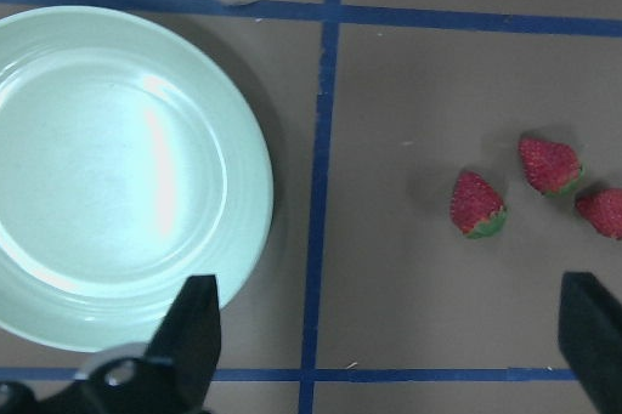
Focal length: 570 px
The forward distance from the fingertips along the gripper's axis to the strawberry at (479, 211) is 16.4 cm.
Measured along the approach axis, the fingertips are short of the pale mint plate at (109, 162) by 16.3 cm.
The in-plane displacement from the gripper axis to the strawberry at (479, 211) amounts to 6.0 cm right and 3.1 cm down.
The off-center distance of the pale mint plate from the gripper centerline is 15.0 cm left.
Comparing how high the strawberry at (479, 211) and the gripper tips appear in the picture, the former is higher.
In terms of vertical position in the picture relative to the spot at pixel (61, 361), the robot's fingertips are further up.
